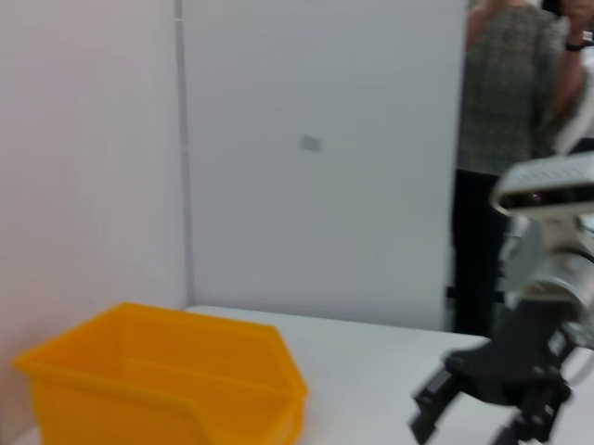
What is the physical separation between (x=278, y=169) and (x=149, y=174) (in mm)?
187

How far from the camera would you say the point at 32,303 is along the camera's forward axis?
0.600 metres

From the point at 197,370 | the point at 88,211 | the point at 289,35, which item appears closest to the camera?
the point at 197,370

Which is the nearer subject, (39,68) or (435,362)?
(39,68)

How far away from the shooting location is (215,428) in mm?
552

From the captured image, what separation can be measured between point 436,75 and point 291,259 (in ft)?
1.100

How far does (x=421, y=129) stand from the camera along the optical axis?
78.0 centimetres

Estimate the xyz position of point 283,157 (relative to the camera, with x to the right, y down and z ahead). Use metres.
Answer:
(-0.011, -0.101, 0.833)

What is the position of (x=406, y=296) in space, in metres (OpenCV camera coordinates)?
(0.170, 0.105, 0.836)

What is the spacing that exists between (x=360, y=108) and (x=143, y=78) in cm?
30.5

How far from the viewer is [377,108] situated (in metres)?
0.788

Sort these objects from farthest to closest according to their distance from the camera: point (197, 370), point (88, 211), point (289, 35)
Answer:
point (289, 35), point (88, 211), point (197, 370)

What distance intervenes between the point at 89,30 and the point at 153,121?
17.8 centimetres

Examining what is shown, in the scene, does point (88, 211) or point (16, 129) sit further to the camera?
point (88, 211)

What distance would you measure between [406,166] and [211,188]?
29.6 centimetres

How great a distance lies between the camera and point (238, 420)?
0.541m

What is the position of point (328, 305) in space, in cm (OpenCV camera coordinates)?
(5.7, 12.4, 86.6)

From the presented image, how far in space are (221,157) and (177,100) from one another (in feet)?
0.350

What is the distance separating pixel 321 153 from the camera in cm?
81.9

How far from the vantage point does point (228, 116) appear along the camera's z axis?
0.839 meters

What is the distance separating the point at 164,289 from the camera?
882 mm

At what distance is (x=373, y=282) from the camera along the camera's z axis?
0.843 meters

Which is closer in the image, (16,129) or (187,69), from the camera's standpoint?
(16,129)
